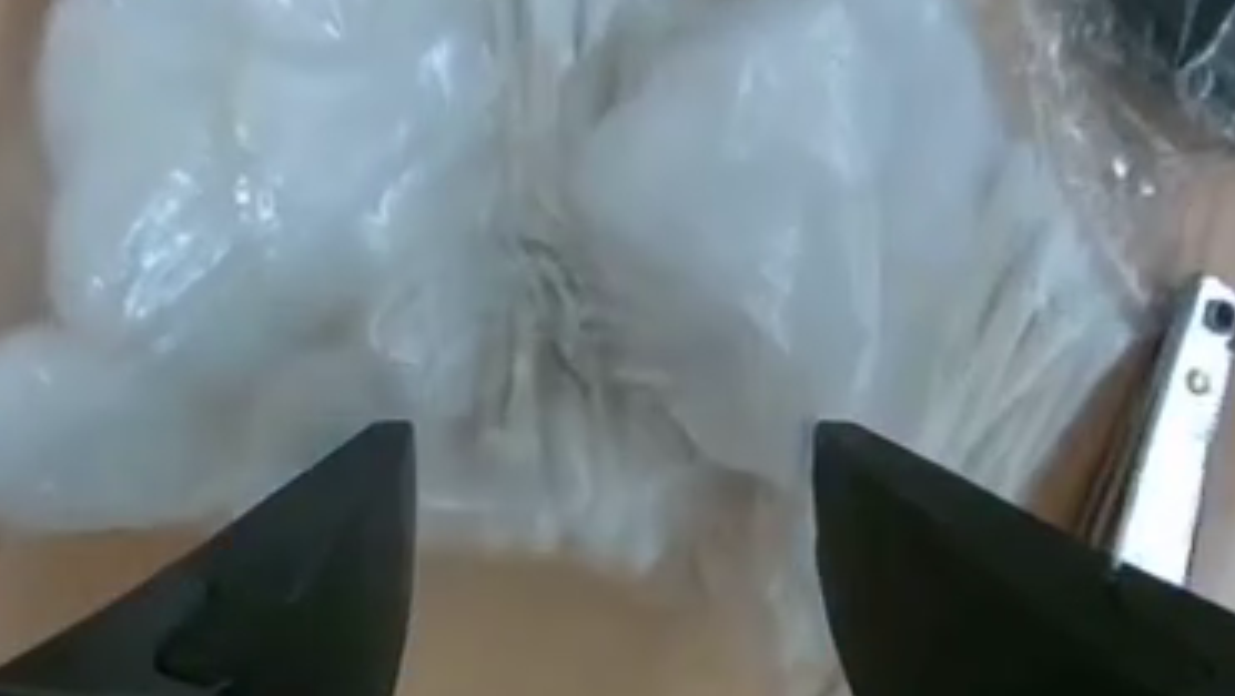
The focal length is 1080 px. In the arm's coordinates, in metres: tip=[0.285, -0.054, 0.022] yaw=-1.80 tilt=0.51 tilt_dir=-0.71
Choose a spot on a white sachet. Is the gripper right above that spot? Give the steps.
White sachet: at (527, 241)
Spot straight below the gripper: (579, 455)
Error right in the image ≈ -0.008 m
Error up in the image ≈ 0.025 m
Image right, in the arm's axes = (cos(yaw), sin(yaw)) = (cos(-1.80), sin(-1.80)) = (-0.227, -0.974)
Image up, in the arm's axes = (-sin(yaw), cos(yaw)) = (0.974, -0.227)
Move = error right × image right + error up × image up = -0.008 × (-0.227, -0.974) + 0.025 × (0.974, -0.227) = (0.026, 0.002) m
Goal = tip + move = (0.285, -0.054) + (0.026, 0.002) = (0.311, -0.052) m
Distance to move = √(0.026² + 0.002²) = 0.026 m
Lined up (within 0.02 m)? 0.026 ≥ 0.02, so no
